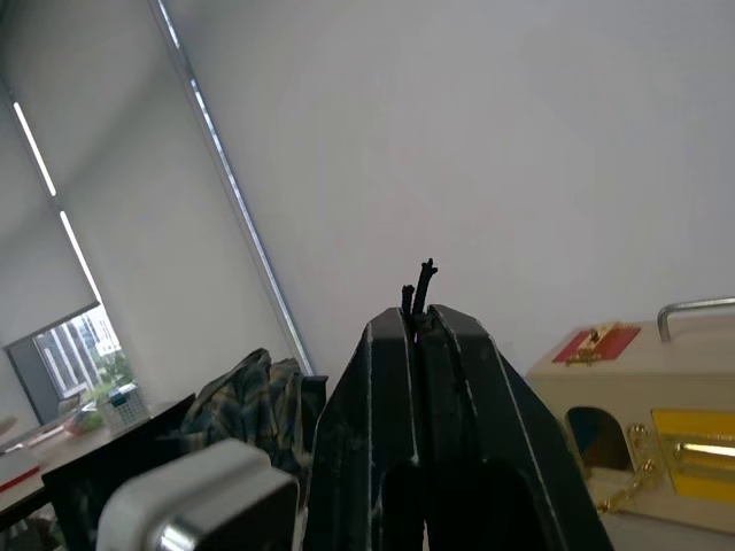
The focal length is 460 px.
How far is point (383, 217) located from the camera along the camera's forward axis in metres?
0.857

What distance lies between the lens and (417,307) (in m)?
0.107

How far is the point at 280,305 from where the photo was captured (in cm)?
110.5

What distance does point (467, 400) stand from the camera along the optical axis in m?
0.064

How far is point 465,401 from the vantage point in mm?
64

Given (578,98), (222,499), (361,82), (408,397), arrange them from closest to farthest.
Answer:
(408,397)
(222,499)
(578,98)
(361,82)

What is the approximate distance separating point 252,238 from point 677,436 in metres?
0.944

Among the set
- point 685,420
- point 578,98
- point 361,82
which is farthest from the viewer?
point 361,82

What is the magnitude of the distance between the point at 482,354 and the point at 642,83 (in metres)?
0.605

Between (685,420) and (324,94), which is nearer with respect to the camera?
(685,420)

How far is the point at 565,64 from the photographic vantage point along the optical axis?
581 mm

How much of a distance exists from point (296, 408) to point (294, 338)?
23.9 centimetres

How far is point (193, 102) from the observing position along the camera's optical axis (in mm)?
1081

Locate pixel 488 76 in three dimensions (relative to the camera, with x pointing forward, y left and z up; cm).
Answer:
(65.8, -18.5, 29.4)

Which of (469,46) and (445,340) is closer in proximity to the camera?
(445,340)

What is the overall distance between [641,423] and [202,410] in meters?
0.821

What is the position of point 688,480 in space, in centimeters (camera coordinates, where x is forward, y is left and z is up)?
(32.4, -23.6, -14.9)

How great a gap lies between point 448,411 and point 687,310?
0.376 m

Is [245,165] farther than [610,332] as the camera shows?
Yes

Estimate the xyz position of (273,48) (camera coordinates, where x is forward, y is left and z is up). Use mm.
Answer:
(893, 178, 454)

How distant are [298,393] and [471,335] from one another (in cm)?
88.0

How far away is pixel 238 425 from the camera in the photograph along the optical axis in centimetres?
88.5

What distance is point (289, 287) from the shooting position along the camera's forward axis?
3.579ft
